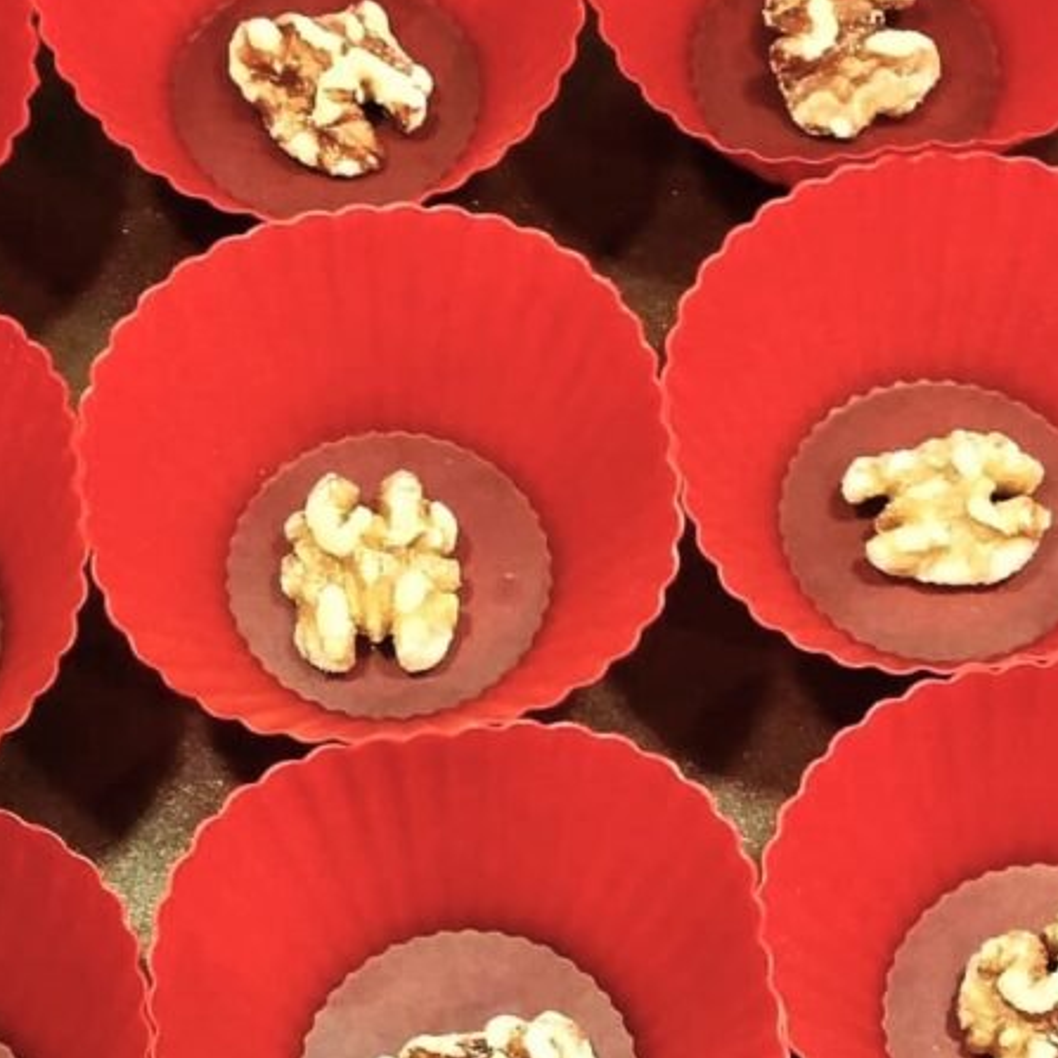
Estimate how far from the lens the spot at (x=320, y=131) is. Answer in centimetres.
49.9

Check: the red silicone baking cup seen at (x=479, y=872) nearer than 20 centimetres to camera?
no

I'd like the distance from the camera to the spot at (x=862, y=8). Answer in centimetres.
50.8

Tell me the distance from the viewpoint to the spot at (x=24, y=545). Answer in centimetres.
47.1

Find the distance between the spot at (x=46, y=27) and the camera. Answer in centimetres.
48.6

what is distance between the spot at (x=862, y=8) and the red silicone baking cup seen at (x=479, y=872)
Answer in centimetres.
13.8

